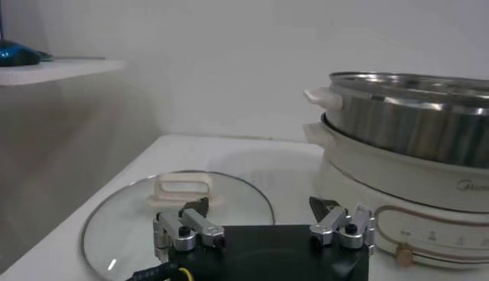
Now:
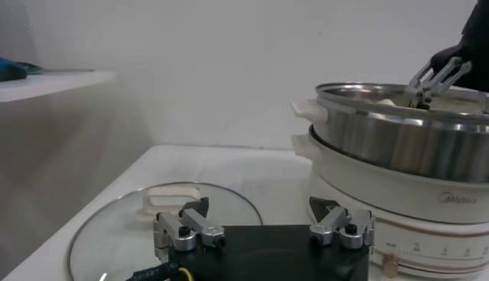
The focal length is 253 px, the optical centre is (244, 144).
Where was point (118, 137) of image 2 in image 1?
[128, 127]
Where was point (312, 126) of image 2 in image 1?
[324, 114]
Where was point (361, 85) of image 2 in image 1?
[376, 75]
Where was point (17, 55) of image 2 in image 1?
[30, 44]
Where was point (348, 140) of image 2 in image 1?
[363, 127]
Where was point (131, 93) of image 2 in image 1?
[140, 82]
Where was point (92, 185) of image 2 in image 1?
[102, 174]
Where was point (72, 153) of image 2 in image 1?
[82, 142]
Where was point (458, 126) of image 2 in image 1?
[480, 110]
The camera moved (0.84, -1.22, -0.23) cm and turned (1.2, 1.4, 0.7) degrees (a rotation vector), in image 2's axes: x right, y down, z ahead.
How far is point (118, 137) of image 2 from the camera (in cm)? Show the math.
Same point in image 1: (128, 127)
Lens distortion: small
Without the rotation = (128, 127) rotated by (-1.2, -1.4, -0.7) degrees = (120, 134)
Shift in y = 134 - 137 = -3 px, too small to triangulate
Depth by eye ≈ 79.2 cm
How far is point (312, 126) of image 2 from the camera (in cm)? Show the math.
Same point in image 1: (324, 114)
Lens distortion: small
Without the rotation = (324, 114) rotated by (-1.2, -1.4, -0.7) degrees = (317, 119)
Shift in y = 119 - 126 = -7 px, too small to triangulate
Depth by eye ≈ 42.1 cm
